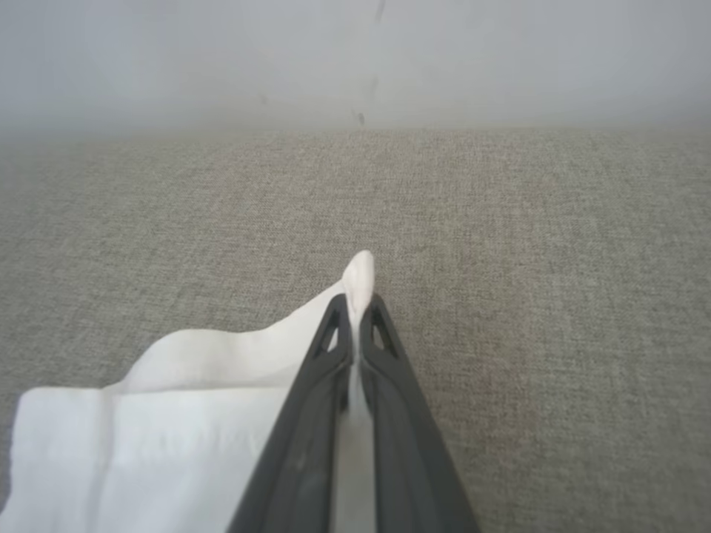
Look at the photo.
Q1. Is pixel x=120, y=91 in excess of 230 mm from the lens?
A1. Yep.

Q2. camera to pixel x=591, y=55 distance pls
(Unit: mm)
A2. Approx. 242 mm.

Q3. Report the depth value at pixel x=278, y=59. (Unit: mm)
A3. Approx. 276 mm.

